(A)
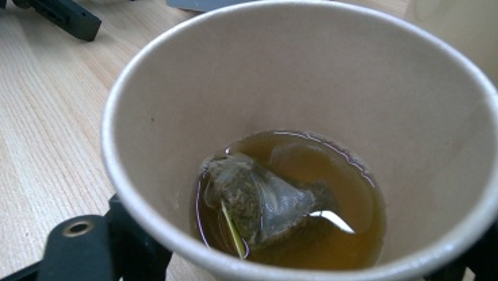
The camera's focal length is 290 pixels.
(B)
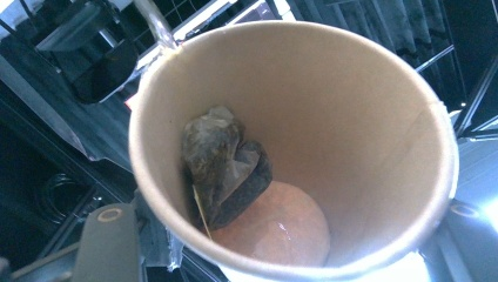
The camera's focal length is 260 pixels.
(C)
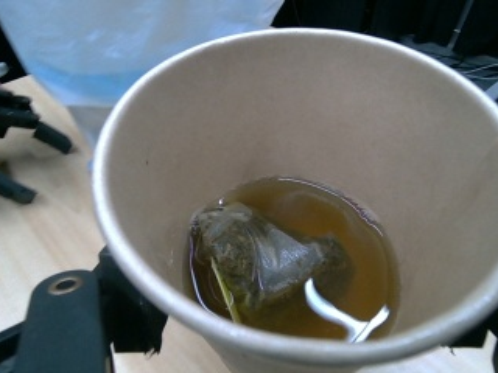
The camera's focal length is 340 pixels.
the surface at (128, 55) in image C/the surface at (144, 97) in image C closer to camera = surface at (144, 97) in image C
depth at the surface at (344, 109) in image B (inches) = 4.0
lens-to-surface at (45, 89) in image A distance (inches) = 7.6
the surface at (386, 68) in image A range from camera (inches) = 3.6
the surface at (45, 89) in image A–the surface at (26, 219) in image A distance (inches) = 3.9
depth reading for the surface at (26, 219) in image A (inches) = 5.2
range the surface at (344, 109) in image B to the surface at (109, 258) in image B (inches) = 3.6
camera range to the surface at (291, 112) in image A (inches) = 4.9
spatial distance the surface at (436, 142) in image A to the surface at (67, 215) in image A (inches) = 5.8
